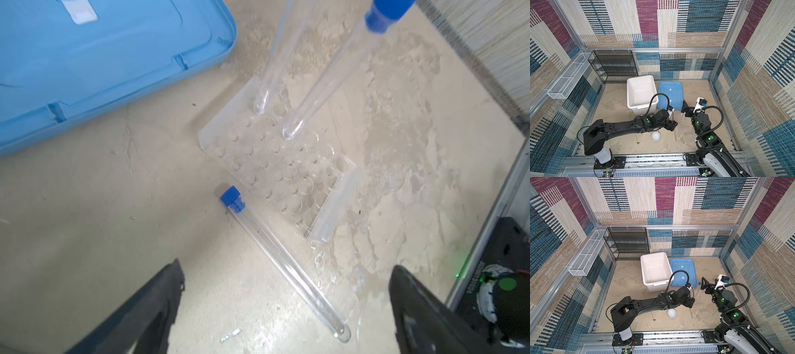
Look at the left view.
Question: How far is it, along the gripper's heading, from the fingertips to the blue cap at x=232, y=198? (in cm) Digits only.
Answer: 10.1

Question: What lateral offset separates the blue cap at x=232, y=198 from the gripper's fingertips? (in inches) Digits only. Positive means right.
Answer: -1.8

